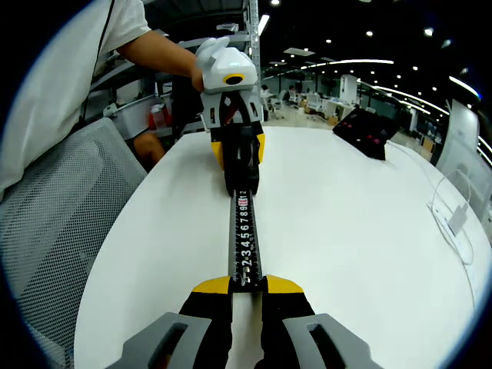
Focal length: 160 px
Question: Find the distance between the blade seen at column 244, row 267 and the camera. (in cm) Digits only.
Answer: 12.3

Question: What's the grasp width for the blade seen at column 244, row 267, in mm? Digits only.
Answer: 25

